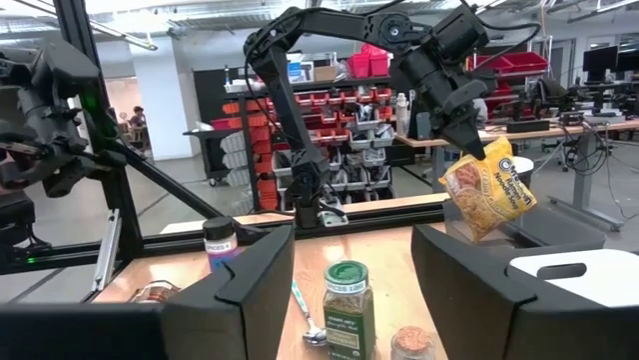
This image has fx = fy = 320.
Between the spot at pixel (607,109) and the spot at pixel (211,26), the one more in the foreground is the spot at pixel (607,109).
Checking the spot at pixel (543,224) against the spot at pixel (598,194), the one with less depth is the spot at pixel (543,224).
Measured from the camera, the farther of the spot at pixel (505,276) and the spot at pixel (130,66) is the spot at pixel (130,66).
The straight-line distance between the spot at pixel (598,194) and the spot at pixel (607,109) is eighty-seven centimetres.
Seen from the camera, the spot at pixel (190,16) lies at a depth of four hundred seventy-five centimetres.
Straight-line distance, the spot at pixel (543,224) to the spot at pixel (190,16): five hundred forty-four centimetres.
